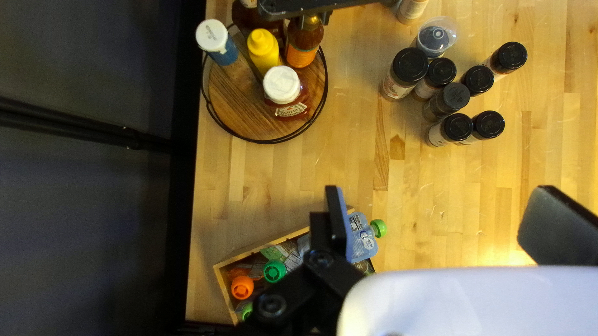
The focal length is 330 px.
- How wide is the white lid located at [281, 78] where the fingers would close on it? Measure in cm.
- That'd be about 5.3 centimeters.
